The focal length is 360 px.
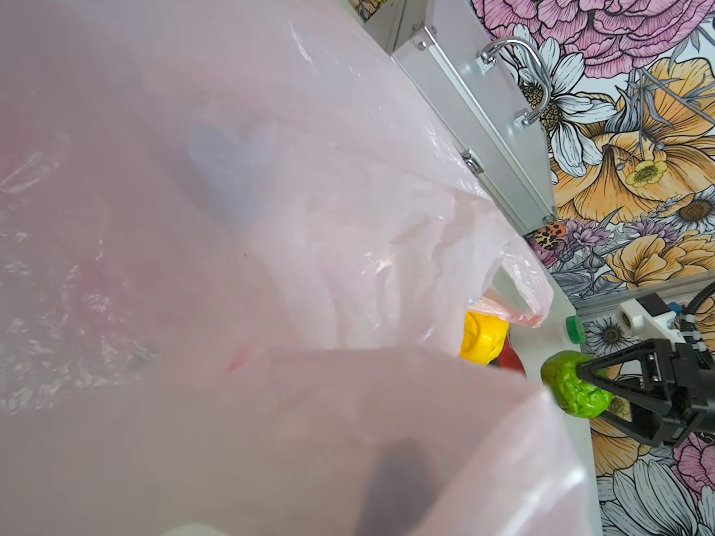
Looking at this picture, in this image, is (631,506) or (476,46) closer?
(476,46)

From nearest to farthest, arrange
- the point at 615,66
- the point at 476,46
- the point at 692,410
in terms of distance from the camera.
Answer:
the point at 692,410 < the point at 476,46 < the point at 615,66

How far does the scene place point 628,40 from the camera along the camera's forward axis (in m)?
0.475

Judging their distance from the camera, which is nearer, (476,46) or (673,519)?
(476,46)

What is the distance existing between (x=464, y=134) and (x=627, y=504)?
0.801 metres

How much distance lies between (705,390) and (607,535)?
1.920 ft

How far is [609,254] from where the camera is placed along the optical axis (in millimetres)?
768

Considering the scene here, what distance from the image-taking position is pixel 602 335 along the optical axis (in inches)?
35.97

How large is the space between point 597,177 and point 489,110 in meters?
0.459

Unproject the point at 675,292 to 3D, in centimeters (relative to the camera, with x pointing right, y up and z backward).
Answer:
(76.7, -5.6, -77.3)

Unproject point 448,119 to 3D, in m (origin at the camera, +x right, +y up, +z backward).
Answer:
(0.084, 0.126, -0.316)

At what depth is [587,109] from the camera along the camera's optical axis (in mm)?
556

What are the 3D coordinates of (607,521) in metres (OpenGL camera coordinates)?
(0.512, -0.487, -0.678)

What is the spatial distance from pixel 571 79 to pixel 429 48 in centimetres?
39.6

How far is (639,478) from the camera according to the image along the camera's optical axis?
2.207 ft

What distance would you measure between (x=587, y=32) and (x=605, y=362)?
44.6 cm

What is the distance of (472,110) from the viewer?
31.1 cm

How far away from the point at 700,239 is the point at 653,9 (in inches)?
19.06

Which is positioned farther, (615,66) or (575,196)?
(575,196)

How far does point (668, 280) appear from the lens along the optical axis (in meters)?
0.775

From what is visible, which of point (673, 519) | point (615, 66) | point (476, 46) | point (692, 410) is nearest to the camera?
point (692, 410)

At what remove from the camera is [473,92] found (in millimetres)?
313

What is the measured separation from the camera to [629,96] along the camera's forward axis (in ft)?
1.720
